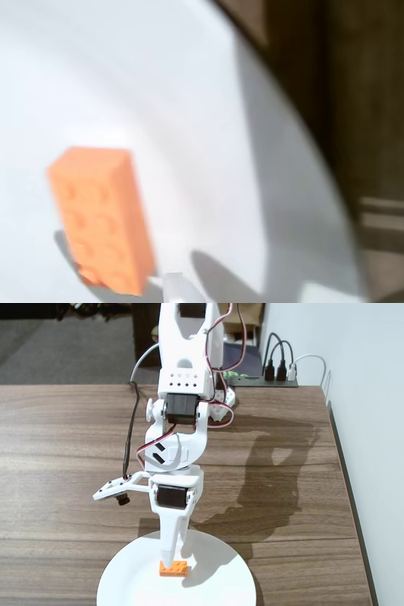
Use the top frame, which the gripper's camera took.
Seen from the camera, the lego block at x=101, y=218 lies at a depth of 4 inches.
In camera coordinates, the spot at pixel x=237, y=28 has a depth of 3 inches.
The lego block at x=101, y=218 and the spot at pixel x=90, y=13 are 2 inches apart.
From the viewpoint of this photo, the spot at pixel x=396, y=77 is 3 inches away.
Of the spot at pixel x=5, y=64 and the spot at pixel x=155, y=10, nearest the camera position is the spot at pixel x=155, y=10.
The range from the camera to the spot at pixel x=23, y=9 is 3 inches.
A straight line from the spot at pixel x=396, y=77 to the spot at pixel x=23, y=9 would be 3 inches long.
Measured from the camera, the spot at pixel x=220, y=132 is 3 inches away.
